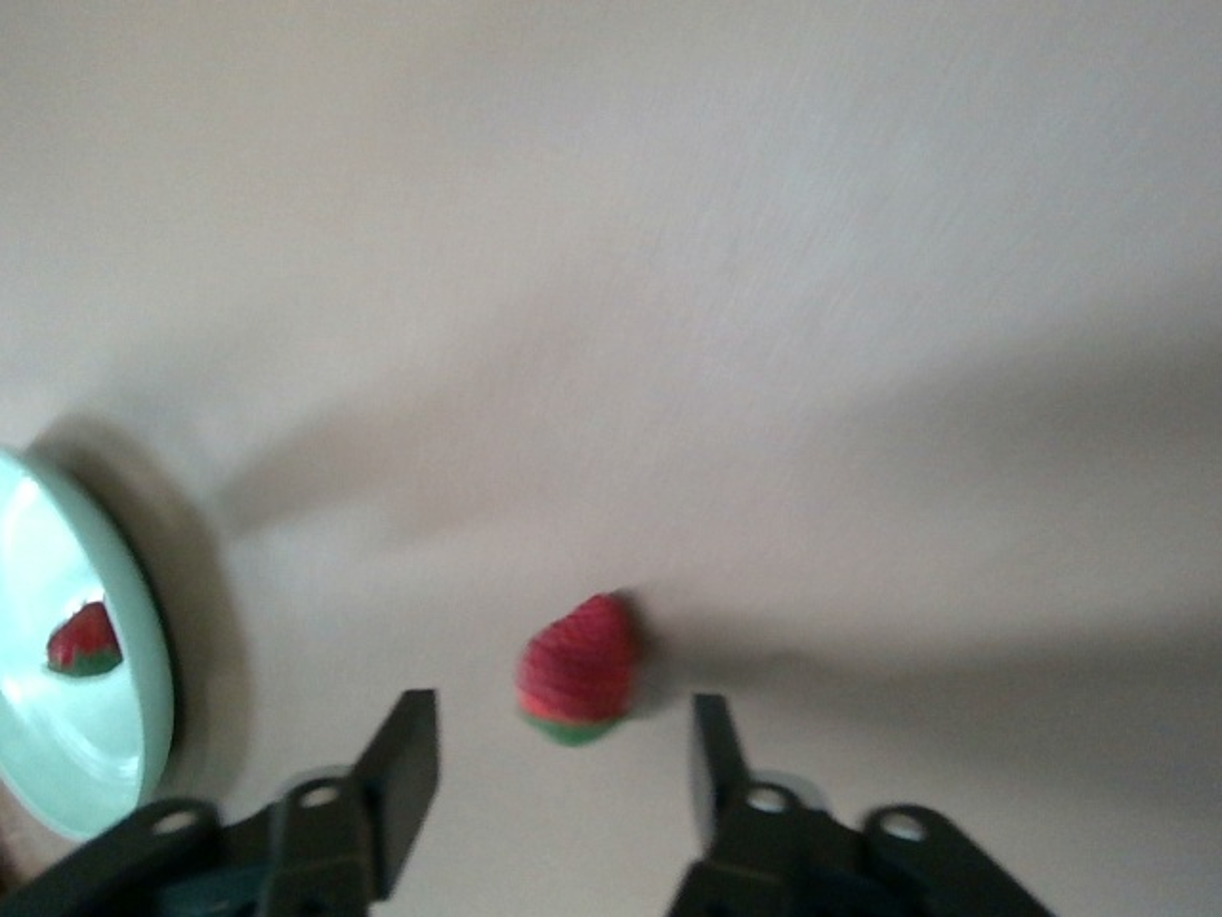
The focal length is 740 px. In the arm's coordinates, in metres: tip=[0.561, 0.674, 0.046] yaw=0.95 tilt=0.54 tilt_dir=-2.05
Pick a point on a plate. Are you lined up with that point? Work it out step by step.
Plate: pixel (58, 747)
Going straight down, the gripper lands at: (594, 707)
Error right in the picture ≈ -0.342 m
Error up in the picture ≈ -0.125 m
Picture right, in the arm's axes = (cos(yaw), sin(yaw)) = (cos(0.95), sin(0.95)) = (0.582, 0.813)
Picture up, in the arm's axes = (-sin(yaw), cos(yaw)) = (-0.813, 0.582)
Move = error right × picture right + error up × picture up = -0.342 × (0.582, 0.813) + (-0.125) × (-0.813, 0.582) = (-0.097, -0.351) m
Goal = tip + move = (0.561, 0.674) + (-0.097, -0.351) = (0.464, 0.323) m
Distance to move = √((-0.097)² + (-0.351)²) = 0.364 m
Lined up (within 0.02 m)? 0.364 ≥ 0.02, so no
